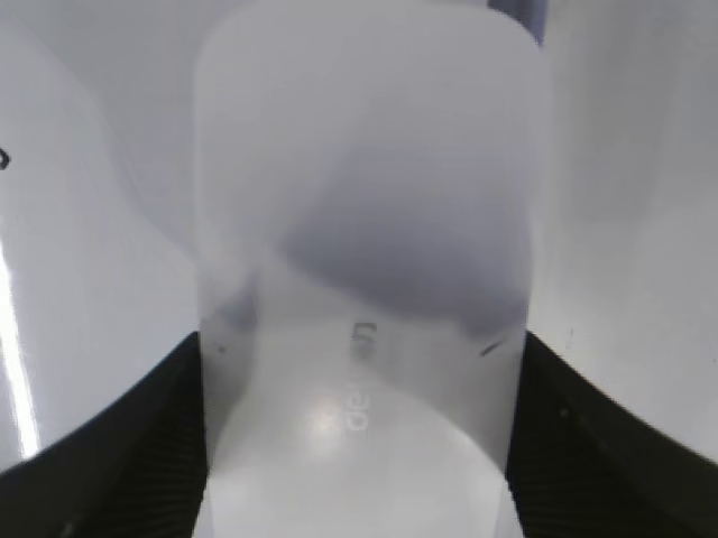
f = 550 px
Question: Give me the range from the camera to the surface at x=487, y=183. Round it.
Answer: 10 cm

Question: The surface at x=249, y=229 or the surface at x=22, y=242, which one's closer?
Answer: the surface at x=249, y=229

Question: Depth to the surface at x=196, y=161, please. Round it.
Answer: 18 cm

Question: Could you estimate how far the surface at x=204, y=427 is from the camera? Round it.
Answer: 10 cm

